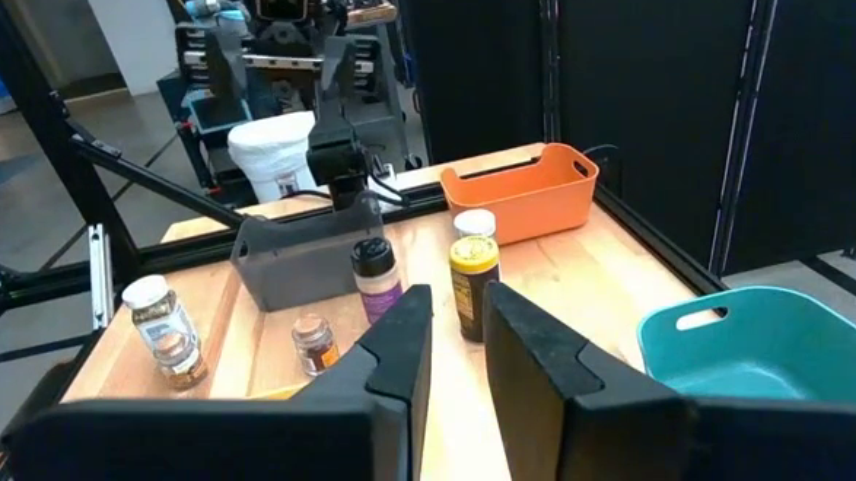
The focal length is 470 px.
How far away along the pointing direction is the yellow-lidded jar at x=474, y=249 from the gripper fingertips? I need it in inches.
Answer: 12.9 in
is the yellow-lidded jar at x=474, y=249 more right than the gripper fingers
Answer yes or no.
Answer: Yes
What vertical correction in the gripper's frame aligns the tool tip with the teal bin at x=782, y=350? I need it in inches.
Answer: 7.2 in down
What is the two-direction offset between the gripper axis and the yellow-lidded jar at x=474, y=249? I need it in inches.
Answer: 2.0 in right and 5.2 in down
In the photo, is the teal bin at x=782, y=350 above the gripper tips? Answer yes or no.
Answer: No
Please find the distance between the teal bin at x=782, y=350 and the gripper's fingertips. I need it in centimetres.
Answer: 41.8 cm
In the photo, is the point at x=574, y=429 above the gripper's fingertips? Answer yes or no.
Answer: No
